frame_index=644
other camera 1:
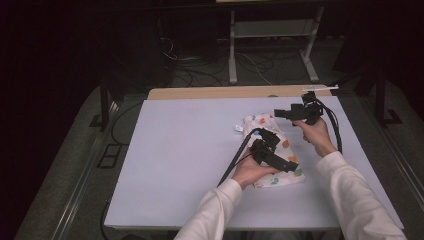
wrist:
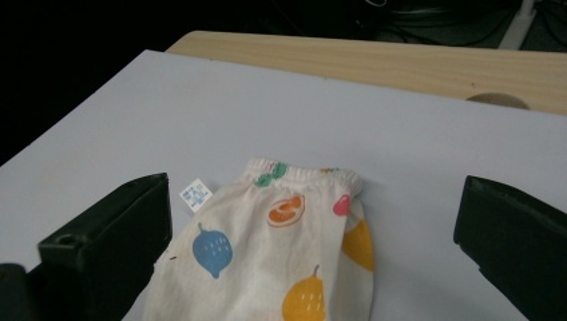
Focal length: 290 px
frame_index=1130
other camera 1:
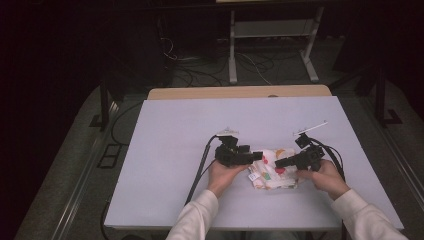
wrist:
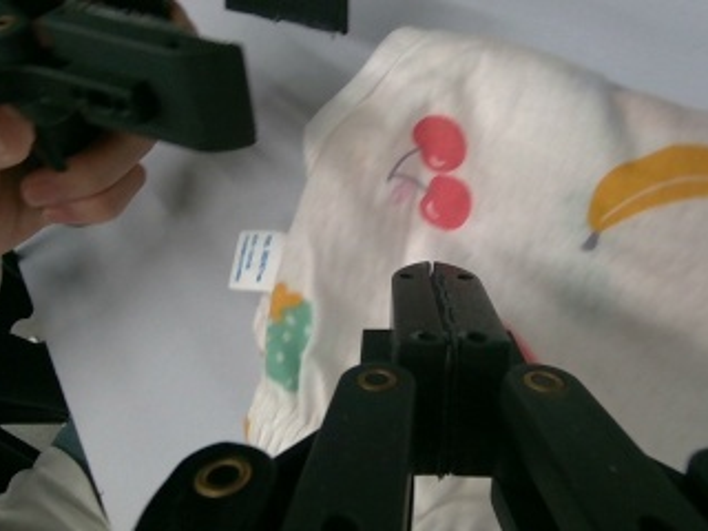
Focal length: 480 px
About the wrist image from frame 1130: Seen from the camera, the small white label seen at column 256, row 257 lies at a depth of 199 mm.
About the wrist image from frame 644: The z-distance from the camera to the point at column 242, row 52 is 456 mm.
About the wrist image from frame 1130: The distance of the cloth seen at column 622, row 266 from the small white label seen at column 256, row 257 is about 137 mm.
